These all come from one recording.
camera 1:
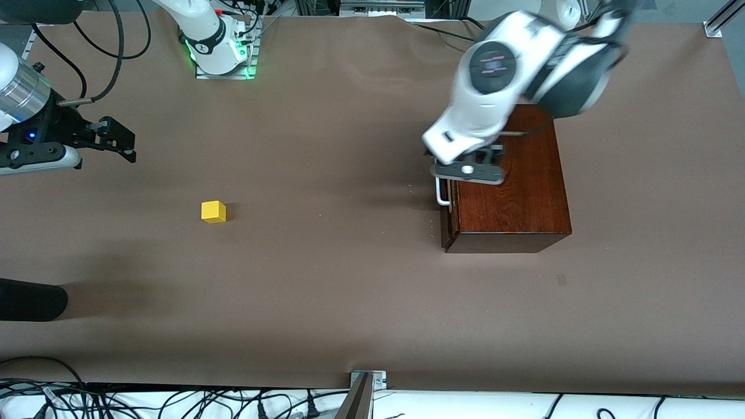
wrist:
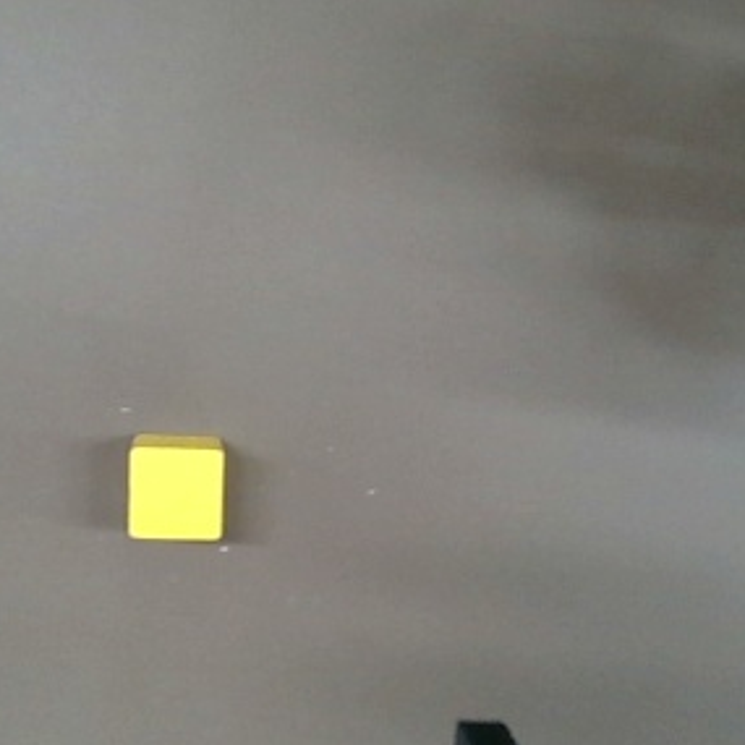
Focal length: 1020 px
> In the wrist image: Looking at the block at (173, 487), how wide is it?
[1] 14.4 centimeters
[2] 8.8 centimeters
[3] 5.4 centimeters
[3] 5.4 centimeters
